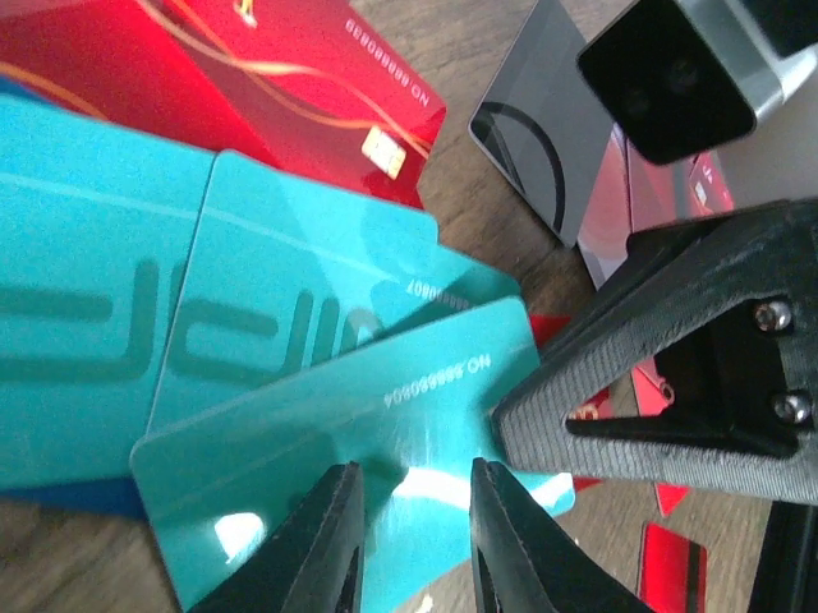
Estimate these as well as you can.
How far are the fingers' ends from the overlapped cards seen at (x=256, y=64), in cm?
Approx. 9.1 centimeters.

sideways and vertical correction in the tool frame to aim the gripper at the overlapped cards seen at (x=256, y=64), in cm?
3.3 centimeters left, 7.4 centimeters up.

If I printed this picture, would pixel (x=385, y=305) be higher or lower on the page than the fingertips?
Higher.

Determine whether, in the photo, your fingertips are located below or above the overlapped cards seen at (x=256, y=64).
Below.

